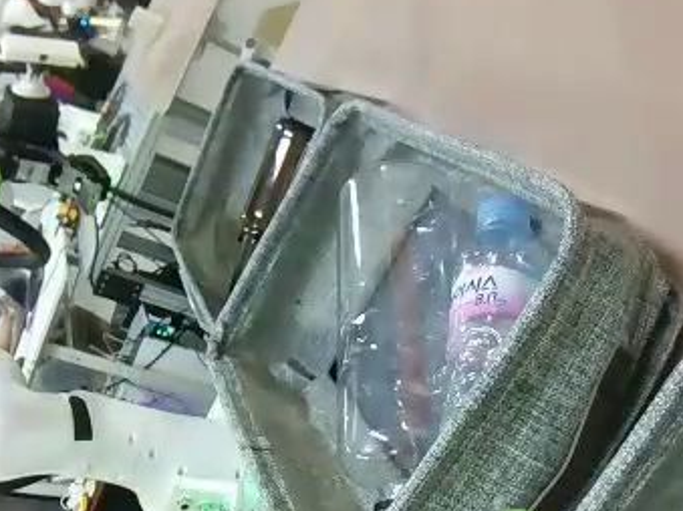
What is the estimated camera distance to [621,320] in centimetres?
30.5

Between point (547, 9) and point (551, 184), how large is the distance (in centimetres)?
25.2

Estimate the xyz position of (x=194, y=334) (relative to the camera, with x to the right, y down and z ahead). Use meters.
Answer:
(-0.467, 0.250, 2.277)

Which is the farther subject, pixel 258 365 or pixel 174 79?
pixel 174 79

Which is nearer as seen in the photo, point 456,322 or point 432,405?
point 456,322

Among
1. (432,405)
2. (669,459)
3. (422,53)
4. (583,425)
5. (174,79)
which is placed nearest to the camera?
(669,459)

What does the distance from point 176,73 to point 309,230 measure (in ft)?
5.39

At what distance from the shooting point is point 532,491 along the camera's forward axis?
12.31 inches

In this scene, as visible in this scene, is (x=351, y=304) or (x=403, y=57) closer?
(x=351, y=304)

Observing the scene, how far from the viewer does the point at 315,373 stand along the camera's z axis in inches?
21.75

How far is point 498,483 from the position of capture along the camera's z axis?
0.30 meters

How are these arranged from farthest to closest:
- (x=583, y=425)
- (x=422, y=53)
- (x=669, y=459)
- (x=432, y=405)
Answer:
(x=422, y=53) → (x=432, y=405) → (x=583, y=425) → (x=669, y=459)

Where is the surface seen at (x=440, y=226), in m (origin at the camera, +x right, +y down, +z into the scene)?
(0.070, -0.021, 0.513)

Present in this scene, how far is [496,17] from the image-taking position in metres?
0.55

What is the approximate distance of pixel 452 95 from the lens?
0.57 metres

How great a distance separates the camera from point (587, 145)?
42.9cm

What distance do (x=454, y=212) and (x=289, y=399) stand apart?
179 mm

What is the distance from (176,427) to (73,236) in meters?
1.65

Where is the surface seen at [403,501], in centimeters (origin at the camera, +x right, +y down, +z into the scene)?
(2.8, 10.3, 29.4)

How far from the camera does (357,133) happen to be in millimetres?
531

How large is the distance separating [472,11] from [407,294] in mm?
252

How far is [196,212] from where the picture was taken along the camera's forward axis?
2.704 feet

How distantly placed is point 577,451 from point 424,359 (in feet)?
0.53
